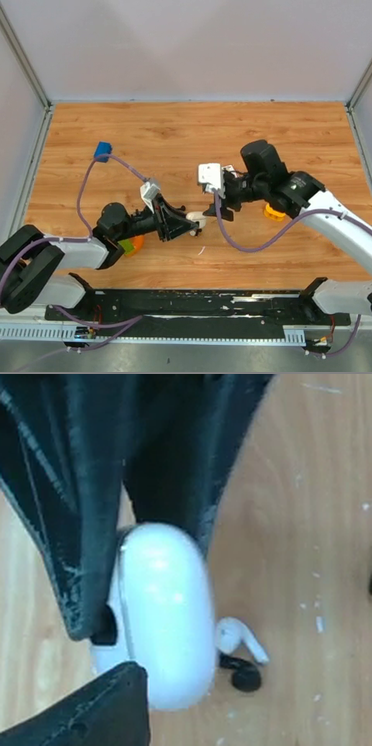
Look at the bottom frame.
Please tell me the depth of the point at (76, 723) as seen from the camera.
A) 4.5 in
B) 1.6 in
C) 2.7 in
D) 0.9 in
A
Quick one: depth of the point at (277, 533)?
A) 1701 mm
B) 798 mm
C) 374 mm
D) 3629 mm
C
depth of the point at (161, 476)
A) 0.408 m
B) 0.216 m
B
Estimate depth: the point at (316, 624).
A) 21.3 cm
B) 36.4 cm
B
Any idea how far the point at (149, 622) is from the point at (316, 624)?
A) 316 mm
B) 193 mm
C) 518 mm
B
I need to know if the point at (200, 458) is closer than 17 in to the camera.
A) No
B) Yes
B
